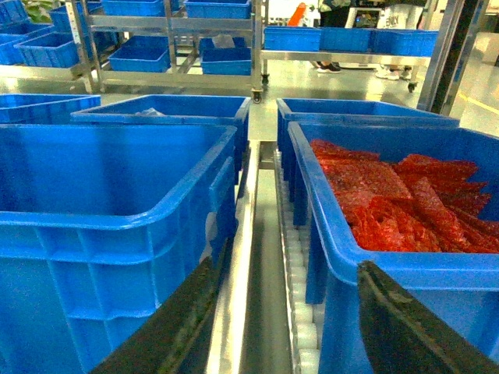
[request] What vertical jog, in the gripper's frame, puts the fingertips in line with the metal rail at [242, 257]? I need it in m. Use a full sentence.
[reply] The TCP, moving up or down in gripper coordinates to center on the metal rail at [242, 257], needs to go 0.258 metres down.
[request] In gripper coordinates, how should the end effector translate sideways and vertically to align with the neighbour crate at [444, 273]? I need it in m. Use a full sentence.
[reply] To center the neighbour crate at [444, 273] on the tool axis, the gripper moves 0.095 metres right and 0.055 metres down.
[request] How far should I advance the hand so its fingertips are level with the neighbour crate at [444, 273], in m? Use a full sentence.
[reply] The approach-axis offset between the TCP and the neighbour crate at [444, 273] is 0.053 metres.
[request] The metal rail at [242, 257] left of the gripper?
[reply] Yes.
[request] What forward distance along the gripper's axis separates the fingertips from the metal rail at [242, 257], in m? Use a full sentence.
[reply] Depth-wise, along the approach, the metal rail at [242, 257] lies in front of the fingers by 0.292 metres.
